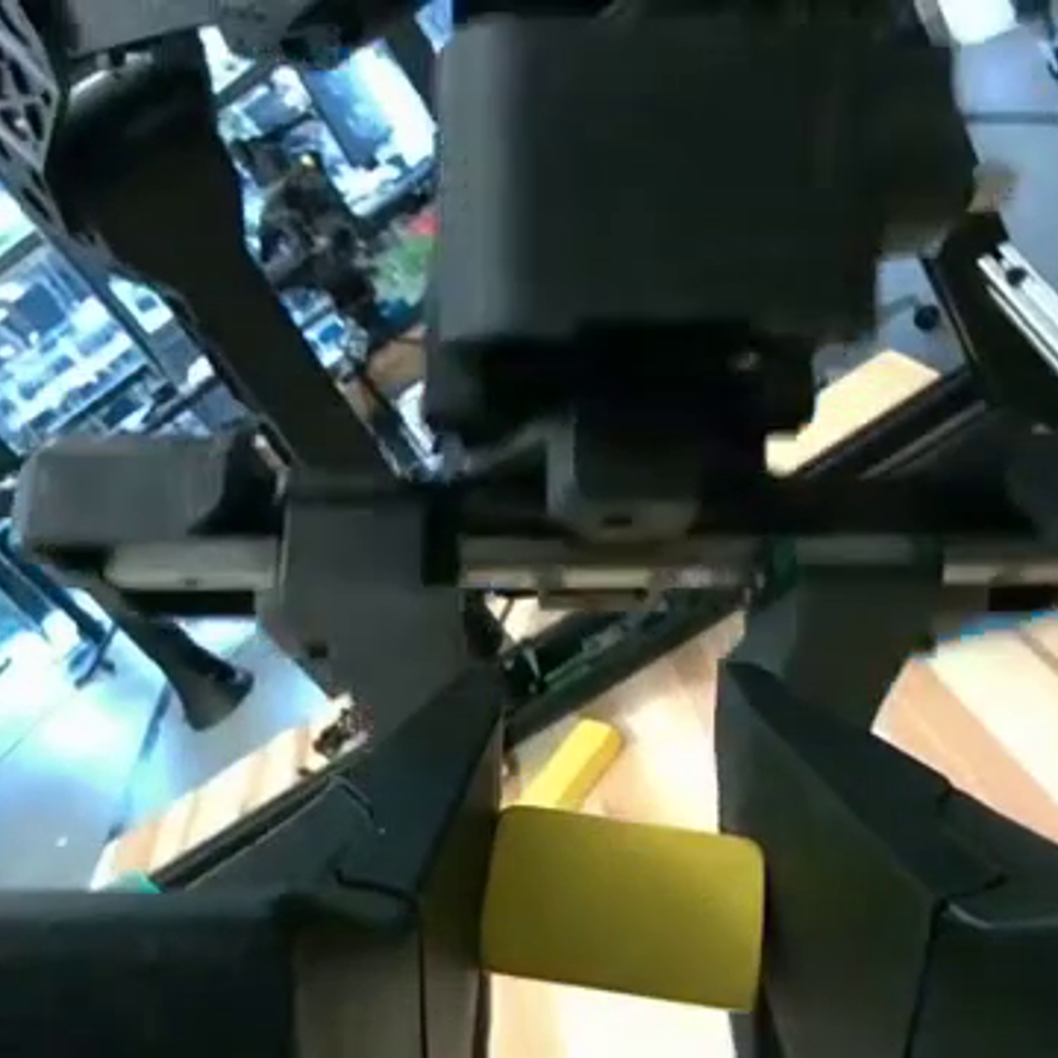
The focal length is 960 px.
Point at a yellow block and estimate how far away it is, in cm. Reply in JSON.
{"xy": [621, 909], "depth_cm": 8.8}
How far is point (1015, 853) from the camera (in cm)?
6.3
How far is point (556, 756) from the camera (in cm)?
53.8
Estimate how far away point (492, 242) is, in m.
0.103
